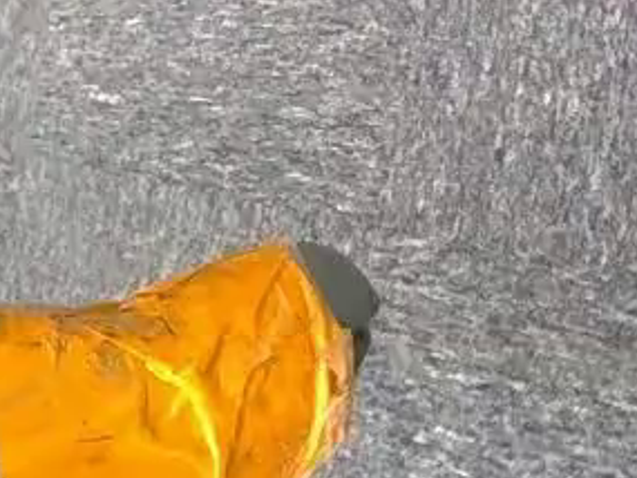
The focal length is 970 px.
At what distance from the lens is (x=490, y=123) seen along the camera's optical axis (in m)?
0.505

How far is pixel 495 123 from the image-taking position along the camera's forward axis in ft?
1.654

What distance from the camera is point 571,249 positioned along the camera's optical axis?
48.0 cm

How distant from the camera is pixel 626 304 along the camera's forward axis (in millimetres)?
464

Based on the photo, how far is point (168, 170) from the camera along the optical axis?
0.656 metres

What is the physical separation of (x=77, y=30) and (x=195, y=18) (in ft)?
0.408

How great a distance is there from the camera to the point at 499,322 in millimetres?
507

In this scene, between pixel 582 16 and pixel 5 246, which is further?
pixel 5 246

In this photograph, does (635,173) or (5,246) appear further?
(5,246)

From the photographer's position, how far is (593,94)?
47.0 centimetres

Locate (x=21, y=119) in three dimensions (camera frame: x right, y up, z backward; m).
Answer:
(-0.232, 0.095, -0.757)

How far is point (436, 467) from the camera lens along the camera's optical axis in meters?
0.533

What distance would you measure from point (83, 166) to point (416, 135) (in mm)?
288

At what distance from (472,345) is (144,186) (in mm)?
270

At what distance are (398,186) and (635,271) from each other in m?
0.142

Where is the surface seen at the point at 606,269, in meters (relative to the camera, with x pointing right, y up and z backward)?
(0.141, -0.014, -0.469)

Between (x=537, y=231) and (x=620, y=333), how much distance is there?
65 mm

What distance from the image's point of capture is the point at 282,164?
23.42 inches

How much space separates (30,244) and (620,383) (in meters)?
0.466

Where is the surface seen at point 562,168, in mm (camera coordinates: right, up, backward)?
(123, 36, -482)

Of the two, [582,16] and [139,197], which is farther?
[139,197]
